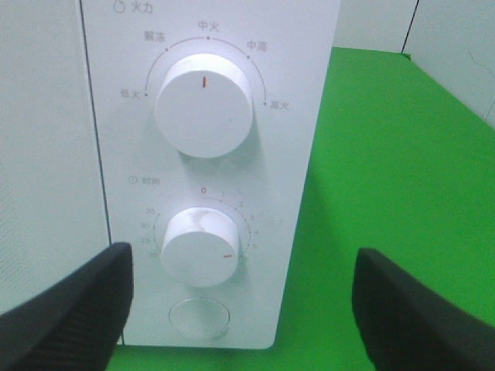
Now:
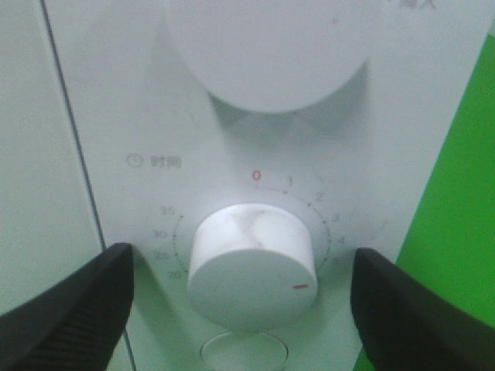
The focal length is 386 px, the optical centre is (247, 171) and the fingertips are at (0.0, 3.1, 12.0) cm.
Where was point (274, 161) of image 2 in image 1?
[213, 182]
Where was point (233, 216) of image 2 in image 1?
[189, 213]
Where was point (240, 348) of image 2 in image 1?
[196, 312]
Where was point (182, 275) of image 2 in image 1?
[158, 254]
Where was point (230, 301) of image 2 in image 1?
[186, 265]
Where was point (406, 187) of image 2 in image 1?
[290, 199]
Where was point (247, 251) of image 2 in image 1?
[195, 233]
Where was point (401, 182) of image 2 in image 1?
[287, 196]
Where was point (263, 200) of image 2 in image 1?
[208, 205]
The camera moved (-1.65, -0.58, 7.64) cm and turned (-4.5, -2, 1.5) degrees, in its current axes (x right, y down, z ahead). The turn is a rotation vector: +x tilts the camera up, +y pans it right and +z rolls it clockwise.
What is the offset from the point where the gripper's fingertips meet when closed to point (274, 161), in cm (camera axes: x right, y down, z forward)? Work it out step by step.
In image 1: (213, 182)
Lens distortion: small
Corrected for the turn = (213, 182) rotated by (4.5, 2, -1.5) degrees = (226, 152)
Disparity in x = 226 - 274 = -48 px
Pixels from centre = 226 - 247 = -21 px
Depth = (focal length * move right - pixels from centre * move ahead) / disparity = (386 * (-1.65) - (-21) * 7.64) / (-48) = (-636.9 - (-160.44)) / (-48) = -476.46 / (-48) = 9.9 cm
Right of the camera = (x - centre x) * depth / focal length = (274 - 247) * 9.9 / 386 = 0.7 cm
Down from the camera = (y - centre y) * depth / focal length = (161 - 171) * 9.9 / 386 = -0.3 cm
From the fingertips = (right, down, depth) - fingertips = (0.7, -0.3, 9.9) - (0.0, 3.1, 12.0) = (0.7, -3.4, -2.1) cm
Between the fingers? no
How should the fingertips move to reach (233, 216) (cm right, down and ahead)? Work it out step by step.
In image 1: (189, 213)
Lens distortion: small
Corrected for the turn = (189, 213) rotated by (4.5, 2, -1.5) degrees = (204, 184)
Disparity in y = 184 - 216 = -32 px
Pixels from centre = 184 - 171 = 13 px
Depth = (focal length * move down - pixels from centre * move ahead) / disparity = (386 * (-0.58) - 13 * 7.64) / (-32) = (-223.88 - 99.32) / (-32) = -323.2 / (-32) = 10.1 cm
Right of the camera = (x - centre x) * depth / focal length = (233 - 247) * 10.1 / 386 = -0.4 cm
Down from the camera = (y - centre y) * depth / focal length = (216 - 171) * 10.1 / 386 = 1.2 cm
From the fingertips = (right, down, depth) - fingertips = (-0.4, 1.2, 10.1) - (0.0, 3.1, 12.0) = (-0.4, -1.9, -1.9) cm
Between the fingers? no
